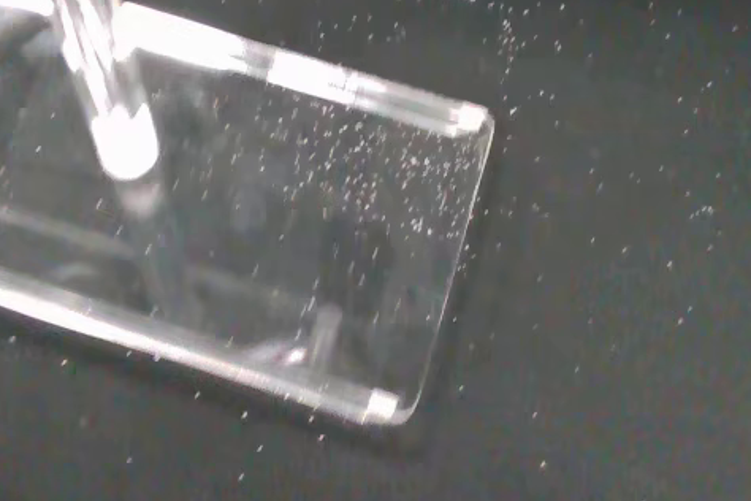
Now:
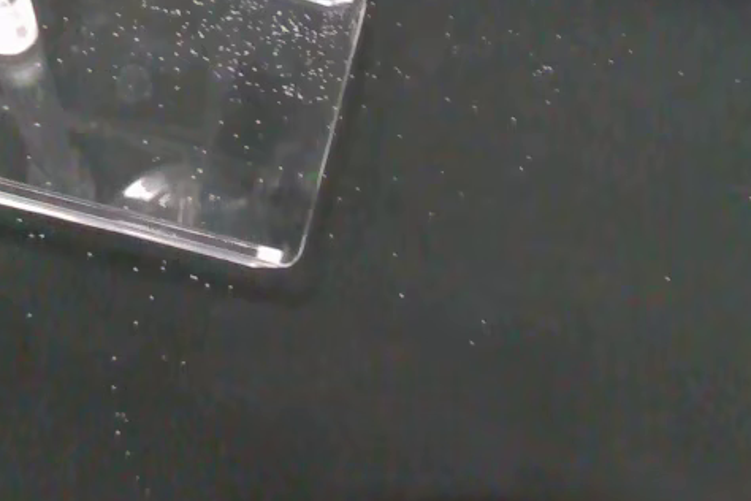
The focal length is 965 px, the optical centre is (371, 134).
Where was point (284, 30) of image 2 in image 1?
[414, 163]
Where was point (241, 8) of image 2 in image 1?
[370, 139]
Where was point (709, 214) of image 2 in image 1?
out of view
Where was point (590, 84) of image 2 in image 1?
out of view
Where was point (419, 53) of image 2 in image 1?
[557, 188]
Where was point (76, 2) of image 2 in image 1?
[203, 130]
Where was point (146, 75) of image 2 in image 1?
[266, 204]
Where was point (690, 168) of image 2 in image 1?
out of view
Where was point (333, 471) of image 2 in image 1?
out of view
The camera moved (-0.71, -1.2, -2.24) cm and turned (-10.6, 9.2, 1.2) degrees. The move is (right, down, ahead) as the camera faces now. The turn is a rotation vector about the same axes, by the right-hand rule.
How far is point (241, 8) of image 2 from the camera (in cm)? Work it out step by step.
Same point in image 1: (370, 139)
Lens distortion: small
Corrected for the turn = (370, 139) rotated by (10.6, -9.2, -1.2) degrees = (210, -41)
Disparity in y = -41 - 8 = -49 px
Pixels from centre = -41 - 134 = -175 px
Depth = (focal length · move down - pixels from centre · move ahead) / disparity = (965 · (-1.2) - (-175) · (-2.24)) / (-49) = (-1158 - 392) / (-49) = -1550 / (-49) = 31.6 cm
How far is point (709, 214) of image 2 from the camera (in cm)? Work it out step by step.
Same point in image 1: out of view, so can't triangulate
Depth ≈ 31.7 cm
